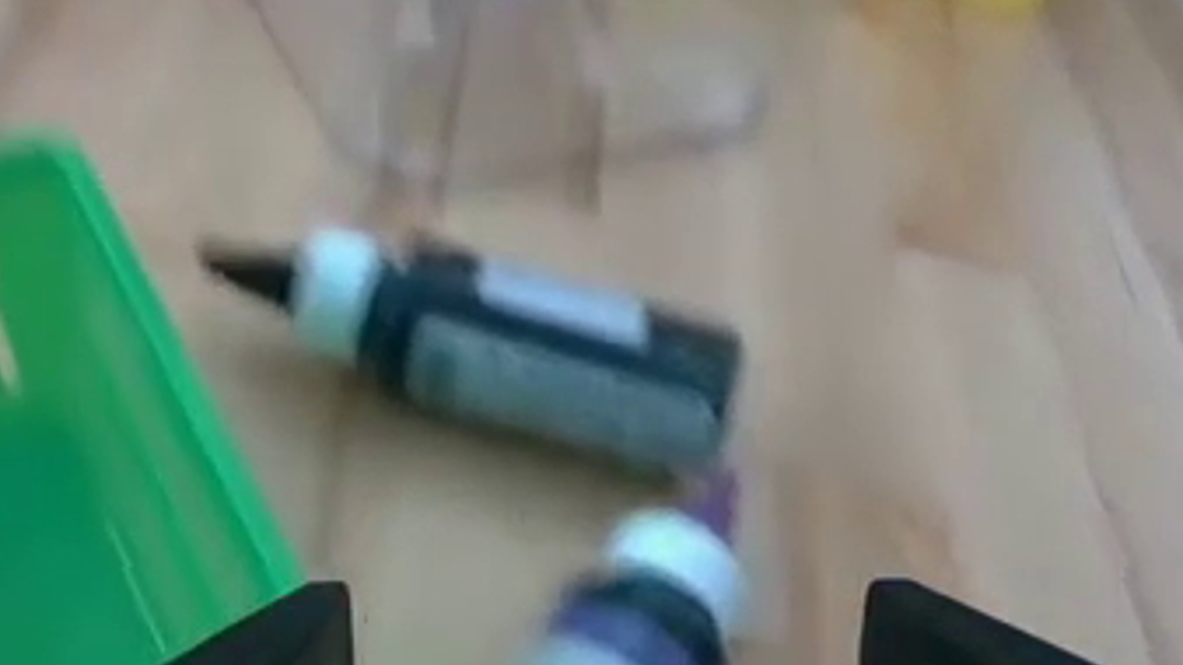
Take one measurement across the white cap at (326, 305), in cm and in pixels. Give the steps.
True size ≈ 2.6 cm
Edge pixels: (311, 349), (351, 234)
Apparent size = √((351 − 311)² + (349 − 234)²) = 122 px
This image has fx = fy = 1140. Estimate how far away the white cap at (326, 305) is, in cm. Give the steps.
Depth = focal length × true size / apparent size = 1140 × 2.6 / 122 = 24.3 cm
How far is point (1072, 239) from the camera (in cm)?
34.8
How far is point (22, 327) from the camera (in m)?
0.222
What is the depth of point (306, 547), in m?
0.226
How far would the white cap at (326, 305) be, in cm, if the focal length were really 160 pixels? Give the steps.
Depth = focal length × true size / apparent size = 160 × 2.6 / 122 = 3.4 cm
